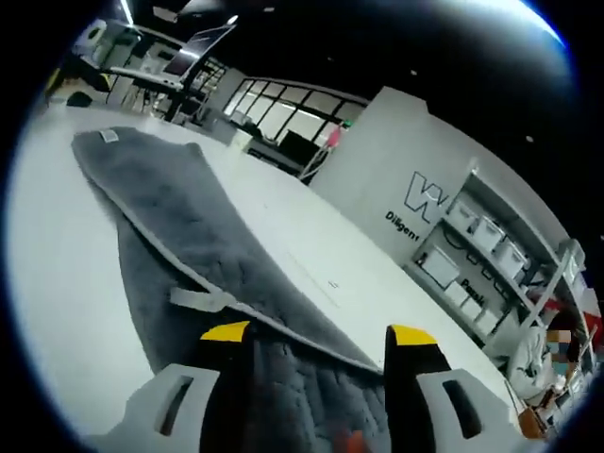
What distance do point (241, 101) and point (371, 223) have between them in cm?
594.4

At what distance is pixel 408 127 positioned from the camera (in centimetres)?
224.3

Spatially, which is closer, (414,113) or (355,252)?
(355,252)

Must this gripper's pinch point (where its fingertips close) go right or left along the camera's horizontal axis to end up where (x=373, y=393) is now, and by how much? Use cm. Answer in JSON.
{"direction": "right", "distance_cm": 4.1}

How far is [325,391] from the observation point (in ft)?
0.356

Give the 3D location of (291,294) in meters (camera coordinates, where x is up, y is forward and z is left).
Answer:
(-0.058, 0.187, 0.020)

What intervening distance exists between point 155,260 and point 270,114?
5.577 m

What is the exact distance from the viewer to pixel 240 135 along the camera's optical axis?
0.657m

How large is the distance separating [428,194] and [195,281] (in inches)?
102.92

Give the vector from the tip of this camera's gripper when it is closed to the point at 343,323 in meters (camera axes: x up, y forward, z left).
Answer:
(-0.046, 0.083, -0.024)

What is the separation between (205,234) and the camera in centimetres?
18.0

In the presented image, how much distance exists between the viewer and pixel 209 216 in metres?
0.209

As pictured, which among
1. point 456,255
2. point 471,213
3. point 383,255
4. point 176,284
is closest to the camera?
point 176,284

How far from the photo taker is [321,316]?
18.5 cm

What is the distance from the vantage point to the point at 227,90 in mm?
4779

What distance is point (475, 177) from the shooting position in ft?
4.616

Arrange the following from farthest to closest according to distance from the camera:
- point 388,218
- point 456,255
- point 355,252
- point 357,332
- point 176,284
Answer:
point 388,218 > point 456,255 > point 355,252 > point 357,332 > point 176,284

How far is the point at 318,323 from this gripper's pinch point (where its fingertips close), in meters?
0.054

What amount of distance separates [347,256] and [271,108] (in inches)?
217.47

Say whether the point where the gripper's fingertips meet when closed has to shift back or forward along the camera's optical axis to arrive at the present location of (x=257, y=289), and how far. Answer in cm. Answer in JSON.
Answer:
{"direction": "forward", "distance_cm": 3.8}

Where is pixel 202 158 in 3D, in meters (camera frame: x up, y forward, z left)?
(0.161, 0.350, 0.228)

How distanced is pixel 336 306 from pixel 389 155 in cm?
264.8

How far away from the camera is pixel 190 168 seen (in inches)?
10.89

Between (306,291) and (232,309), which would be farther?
(306,291)

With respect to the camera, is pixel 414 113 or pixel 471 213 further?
pixel 414 113

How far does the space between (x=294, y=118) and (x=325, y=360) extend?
191.89 inches

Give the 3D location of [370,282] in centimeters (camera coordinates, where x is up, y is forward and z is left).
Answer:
(-9.6, 38.4, -11.8)
